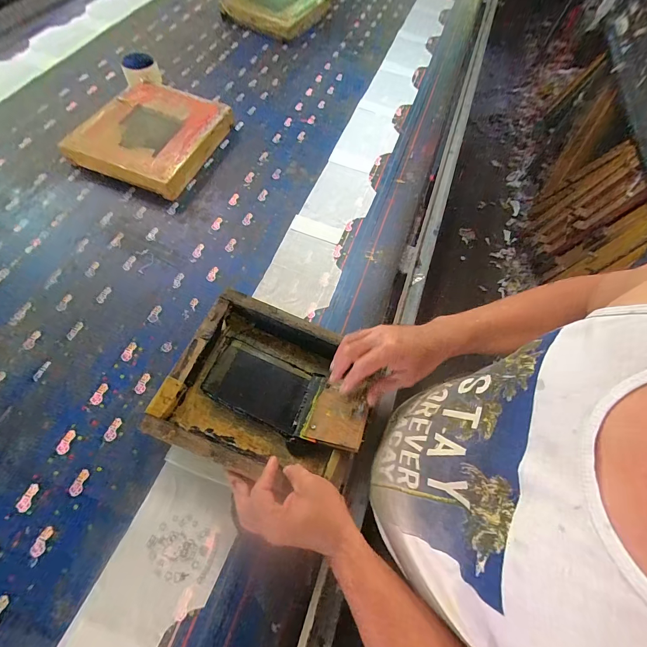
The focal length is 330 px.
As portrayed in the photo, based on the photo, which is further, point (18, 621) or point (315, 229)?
point (315, 229)

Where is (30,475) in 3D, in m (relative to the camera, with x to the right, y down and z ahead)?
(-0.411, 0.212, 0.467)

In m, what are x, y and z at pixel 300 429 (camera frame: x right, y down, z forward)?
(-0.035, 0.163, 0.511)

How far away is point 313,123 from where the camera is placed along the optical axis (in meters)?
0.884

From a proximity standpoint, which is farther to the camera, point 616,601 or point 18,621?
point 18,621

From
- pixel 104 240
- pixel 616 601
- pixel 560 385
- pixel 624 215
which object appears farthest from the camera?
pixel 624 215

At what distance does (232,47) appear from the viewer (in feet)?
3.373

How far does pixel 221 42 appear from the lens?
1023mm

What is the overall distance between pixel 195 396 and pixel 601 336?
49.8 cm

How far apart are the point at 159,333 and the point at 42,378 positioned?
179 millimetres

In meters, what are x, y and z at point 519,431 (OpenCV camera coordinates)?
(0.170, 0.094, 0.289)

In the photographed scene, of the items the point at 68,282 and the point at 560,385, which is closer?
the point at 560,385

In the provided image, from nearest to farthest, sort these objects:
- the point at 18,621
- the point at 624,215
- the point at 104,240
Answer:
the point at 18,621 < the point at 104,240 < the point at 624,215

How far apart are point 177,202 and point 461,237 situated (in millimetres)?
1926

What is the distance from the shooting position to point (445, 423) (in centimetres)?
37.5

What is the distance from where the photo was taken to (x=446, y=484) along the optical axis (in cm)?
33.8

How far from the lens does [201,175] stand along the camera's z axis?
2.499 feet

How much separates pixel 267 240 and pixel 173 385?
358 mm

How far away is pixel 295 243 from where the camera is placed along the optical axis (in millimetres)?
689

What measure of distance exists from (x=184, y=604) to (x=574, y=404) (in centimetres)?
49.9

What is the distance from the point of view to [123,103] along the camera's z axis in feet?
2.528

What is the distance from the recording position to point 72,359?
542 mm
